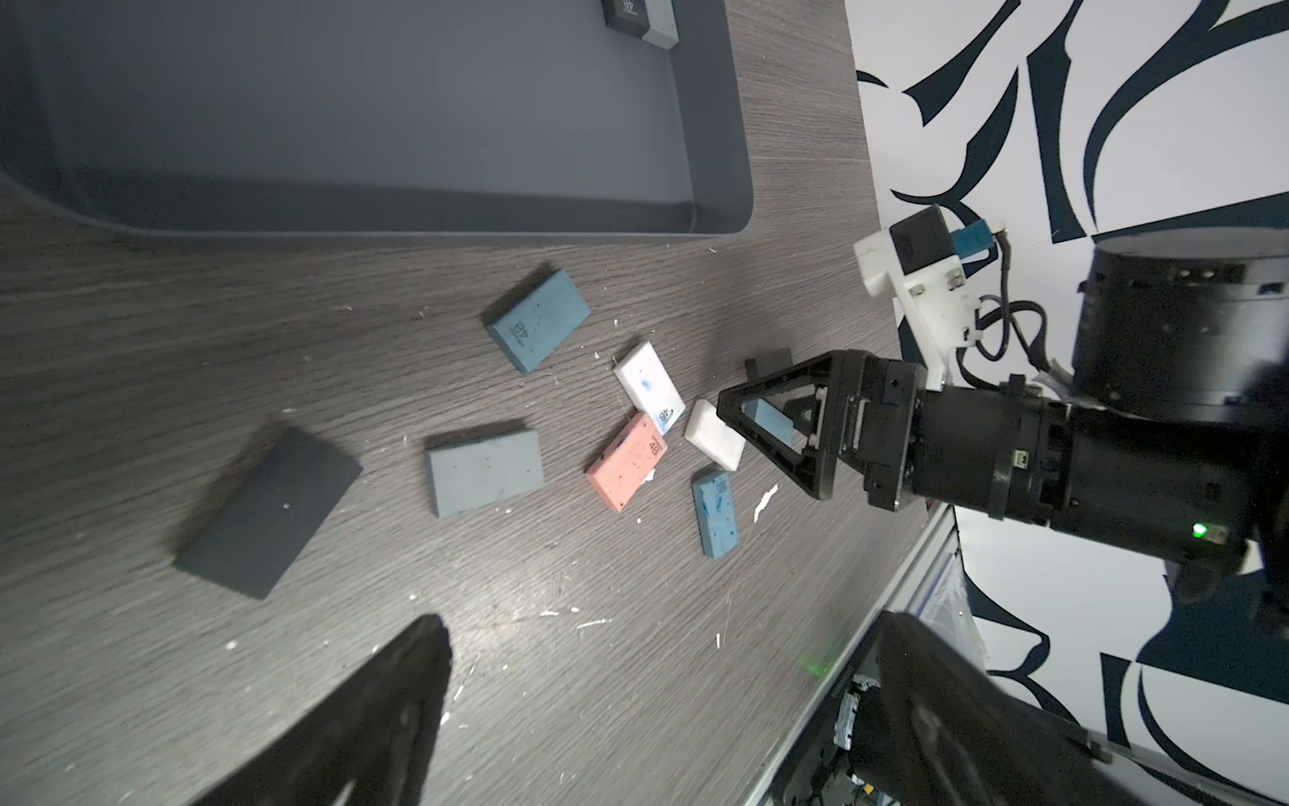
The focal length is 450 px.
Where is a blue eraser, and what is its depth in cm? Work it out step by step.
Position in the image: (538, 328)
Edge pixels: (504, 353), (579, 294)
Size in pixels = √((579 − 504)² + (353 − 294)²) = 95 px
True size ≈ 4.6 cm
Distance = focal length × true size / size in pixels = 450 × 4.6 / 95 = 21.8 cm
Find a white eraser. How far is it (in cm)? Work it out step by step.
Position in the image: (648, 387)
Edge pixels: (629, 352), (673, 425)
Size in pixels = √((673 − 629)² + (425 − 352)²) = 85 px
True size ≈ 4.8 cm
Distance = focal length × true size / size in pixels = 450 × 4.8 / 85 = 25.4 cm
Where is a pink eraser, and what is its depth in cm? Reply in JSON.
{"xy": [628, 461], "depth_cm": 23.6}
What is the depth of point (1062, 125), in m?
0.42
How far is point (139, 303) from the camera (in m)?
0.13
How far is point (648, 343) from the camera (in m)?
0.25
